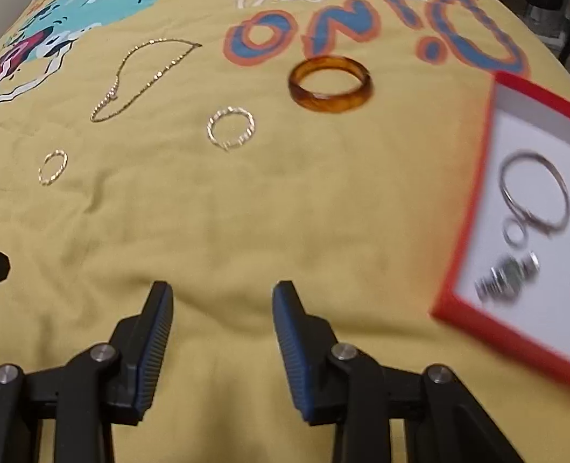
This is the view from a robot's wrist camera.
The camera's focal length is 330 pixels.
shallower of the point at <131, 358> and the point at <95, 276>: point at <131, 358>
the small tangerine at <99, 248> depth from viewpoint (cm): Small tangerine not found
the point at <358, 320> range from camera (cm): 17.6
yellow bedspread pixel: <227, 229>
